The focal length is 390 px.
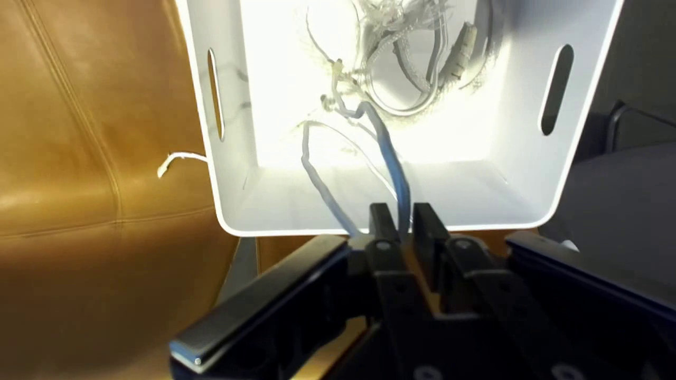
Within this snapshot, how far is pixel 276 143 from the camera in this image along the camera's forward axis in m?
0.548

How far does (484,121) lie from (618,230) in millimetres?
691

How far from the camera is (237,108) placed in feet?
1.548

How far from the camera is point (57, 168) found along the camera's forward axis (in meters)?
0.572

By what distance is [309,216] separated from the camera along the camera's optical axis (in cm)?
47.2

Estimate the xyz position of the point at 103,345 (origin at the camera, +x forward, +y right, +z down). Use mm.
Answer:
(434, -261, 174)

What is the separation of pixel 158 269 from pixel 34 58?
12.56 inches

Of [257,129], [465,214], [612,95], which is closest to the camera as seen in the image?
[465,214]

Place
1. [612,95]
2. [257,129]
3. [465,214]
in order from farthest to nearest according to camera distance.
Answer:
[612,95]
[257,129]
[465,214]

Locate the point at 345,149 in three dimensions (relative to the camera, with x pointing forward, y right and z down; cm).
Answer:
(55.6, 1.2, -5.8)

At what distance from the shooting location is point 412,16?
1.539ft

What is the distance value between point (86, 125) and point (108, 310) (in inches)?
10.15

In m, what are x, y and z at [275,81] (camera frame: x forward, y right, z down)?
(0.511, -0.081, -0.144)

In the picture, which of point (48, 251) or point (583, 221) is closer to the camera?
point (48, 251)

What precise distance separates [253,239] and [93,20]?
34.5 cm

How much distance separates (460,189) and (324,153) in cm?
19.4

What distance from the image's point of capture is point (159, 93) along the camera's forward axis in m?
0.526

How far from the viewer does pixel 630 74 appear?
1.245 metres

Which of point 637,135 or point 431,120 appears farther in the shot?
point 637,135

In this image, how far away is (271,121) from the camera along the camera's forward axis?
0.533 m

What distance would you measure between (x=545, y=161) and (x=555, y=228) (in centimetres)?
53.6

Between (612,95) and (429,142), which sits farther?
(612,95)

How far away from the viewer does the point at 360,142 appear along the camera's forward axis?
55.1cm
